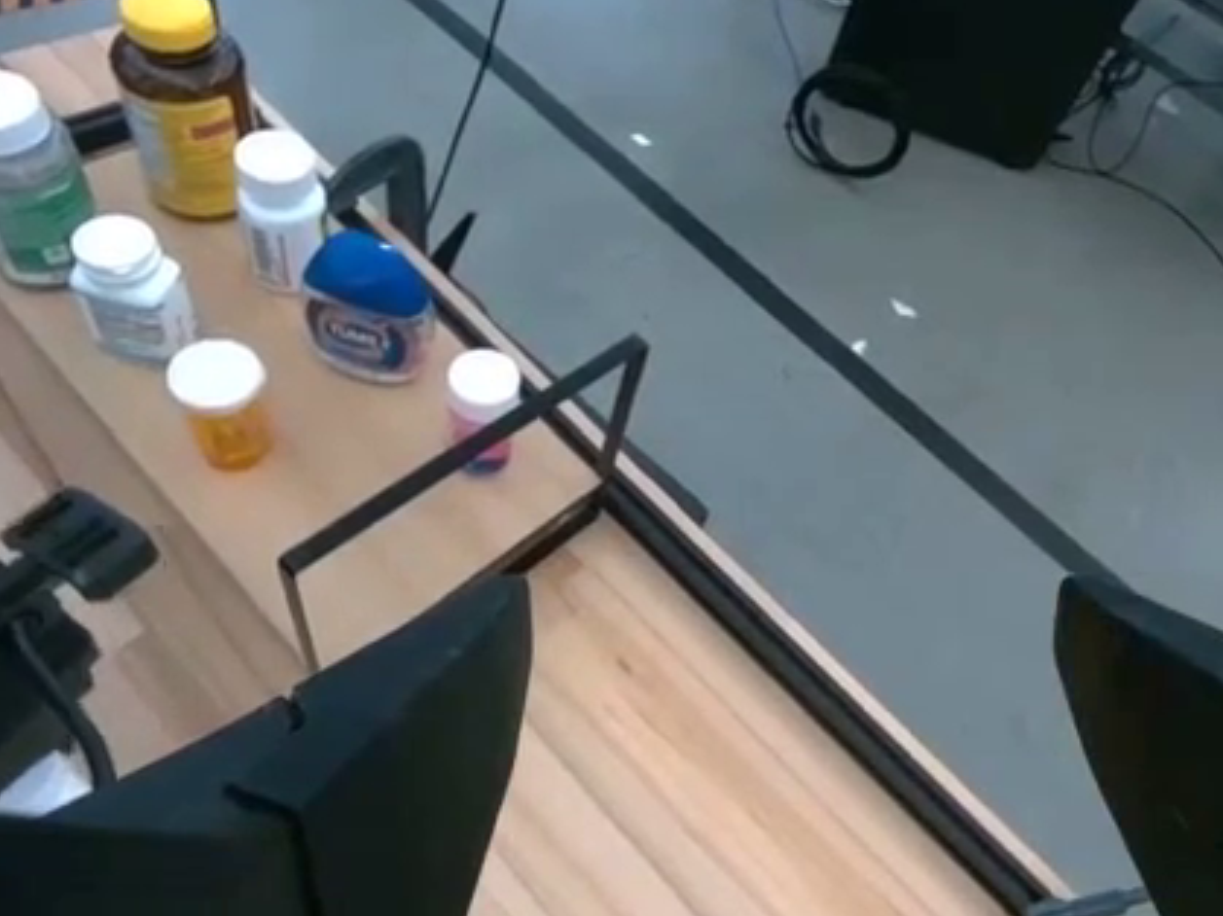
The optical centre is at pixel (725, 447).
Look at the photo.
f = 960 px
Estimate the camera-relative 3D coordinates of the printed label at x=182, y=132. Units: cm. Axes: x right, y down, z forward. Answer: -32.2, -19.0, 57.2
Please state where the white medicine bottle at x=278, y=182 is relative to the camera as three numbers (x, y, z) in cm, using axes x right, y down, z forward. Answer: -25.2, -15.3, 54.8
